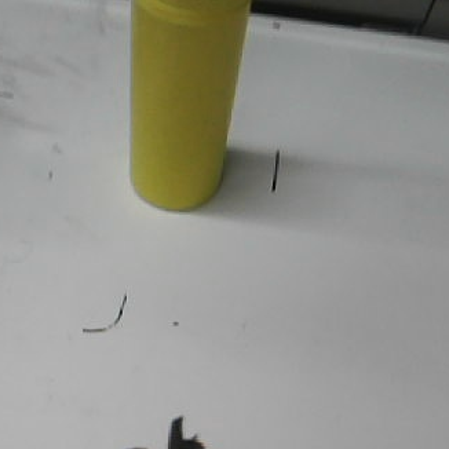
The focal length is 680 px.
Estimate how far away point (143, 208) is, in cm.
46.5
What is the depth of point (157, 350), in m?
0.408
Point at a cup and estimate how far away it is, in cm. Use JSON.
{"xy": [189, 40], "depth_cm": 32.8}
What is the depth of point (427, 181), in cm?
48.8
